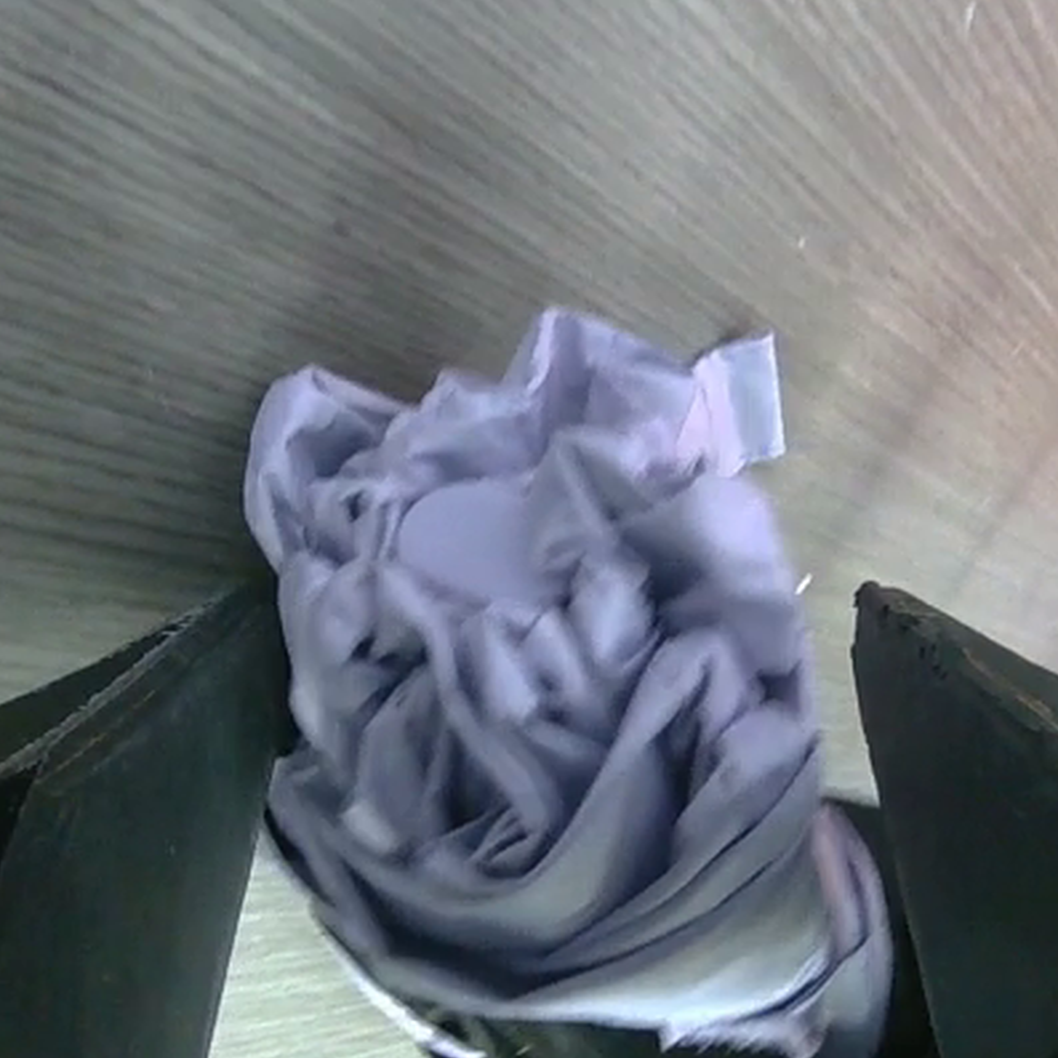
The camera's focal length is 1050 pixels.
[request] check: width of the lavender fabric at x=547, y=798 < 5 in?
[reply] Yep
